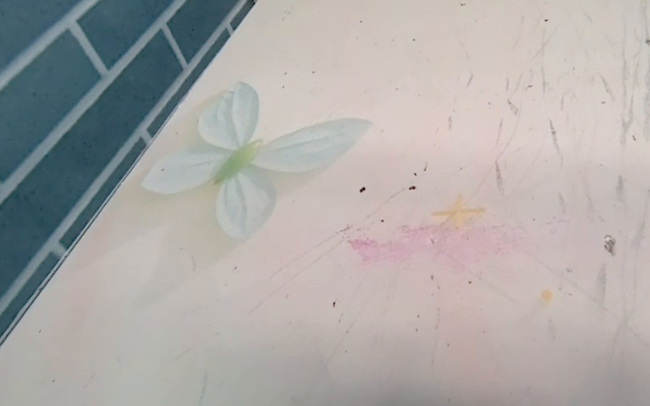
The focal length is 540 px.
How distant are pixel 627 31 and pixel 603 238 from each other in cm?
14.0

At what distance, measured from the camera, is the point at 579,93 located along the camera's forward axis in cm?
25.6

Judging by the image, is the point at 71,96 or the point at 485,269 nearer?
the point at 485,269

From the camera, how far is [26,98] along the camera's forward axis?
0.343 m

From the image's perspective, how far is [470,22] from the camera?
322mm

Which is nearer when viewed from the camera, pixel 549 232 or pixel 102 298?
pixel 549 232

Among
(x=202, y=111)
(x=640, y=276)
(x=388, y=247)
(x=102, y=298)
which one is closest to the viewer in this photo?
(x=640, y=276)

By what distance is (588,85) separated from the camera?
0.843 feet

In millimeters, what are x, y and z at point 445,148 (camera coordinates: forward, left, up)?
(262, -61, 25)

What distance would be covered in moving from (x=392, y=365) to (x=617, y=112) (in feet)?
0.514

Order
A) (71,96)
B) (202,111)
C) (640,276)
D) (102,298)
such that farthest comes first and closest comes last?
(71,96), (202,111), (102,298), (640,276)

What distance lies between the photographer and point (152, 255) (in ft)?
0.917

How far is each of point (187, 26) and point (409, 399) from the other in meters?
0.345

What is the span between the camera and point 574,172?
22.7cm

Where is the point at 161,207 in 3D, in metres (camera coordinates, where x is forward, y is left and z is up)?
(0.298, 0.076, -0.001)

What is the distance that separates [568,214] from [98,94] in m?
0.303

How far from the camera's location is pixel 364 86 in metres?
0.313

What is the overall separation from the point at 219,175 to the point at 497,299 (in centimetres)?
16.2

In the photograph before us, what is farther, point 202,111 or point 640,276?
point 202,111

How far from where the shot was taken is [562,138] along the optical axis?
9.48 inches

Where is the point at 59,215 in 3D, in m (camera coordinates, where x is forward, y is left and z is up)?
(0.369, 0.150, -0.005)

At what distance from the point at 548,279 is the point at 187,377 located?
14.3 cm

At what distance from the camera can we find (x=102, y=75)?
38.4cm
